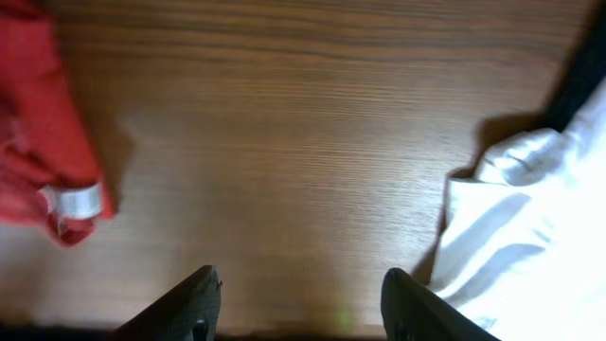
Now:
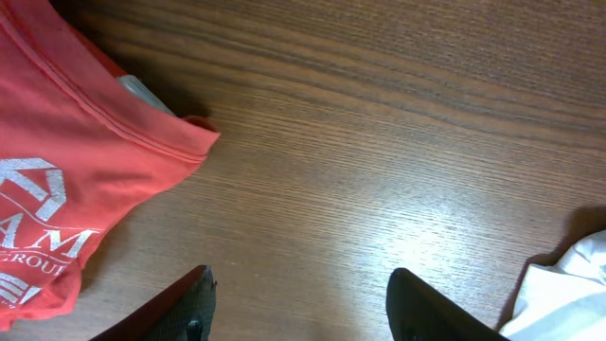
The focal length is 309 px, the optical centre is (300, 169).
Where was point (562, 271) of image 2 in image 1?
[478, 180]
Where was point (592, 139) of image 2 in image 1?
[477, 50]
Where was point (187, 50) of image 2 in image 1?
[98, 36]
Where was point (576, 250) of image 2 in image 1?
[485, 159]
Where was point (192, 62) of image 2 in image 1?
[105, 45]
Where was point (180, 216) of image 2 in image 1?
[137, 179]
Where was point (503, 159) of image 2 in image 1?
[397, 84]
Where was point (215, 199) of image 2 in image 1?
[160, 160]
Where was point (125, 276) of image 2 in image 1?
[111, 235]
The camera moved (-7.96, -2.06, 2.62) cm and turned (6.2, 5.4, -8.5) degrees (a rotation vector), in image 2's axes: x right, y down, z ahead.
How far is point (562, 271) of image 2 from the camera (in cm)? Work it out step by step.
Same point in image 1: (478, 180)
Lens distortion: small
Without the rotation = (478, 180) rotated by (-6.2, -5.4, 8.5) degrees = (438, 236)
Disparity in x = 438 − 562 = -124 px
Pixels from centre = 438 − 300 = 138 px
Depth = (focal length × move right − pixels from centre × move ahead) / disparity = (309 × (-7.96) − 138 × 2.62) / (-124) = (-2459.64 − 361.56) / (-124) = -2821.2 / (-124) = 22.8 cm
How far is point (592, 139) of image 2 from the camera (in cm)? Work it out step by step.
Same point in image 1: (477, 50)
Lens distortion: small
Without the rotation = (477, 50) rotated by (-6.2, -5.4, 8.5) degrees = (448, 115)
Disparity in x = 448 − 592 = -144 px
Pixels from centre = 448 − 300 = 148 px
Depth = (focal length × move right − pixels from centre × move ahead) / disparity = (309 × (-7.96) − 148 × 2.62) / (-144) = (-2459.64 − 387.76) / (-144) = -2847.4 / (-144) = 19.8 cm
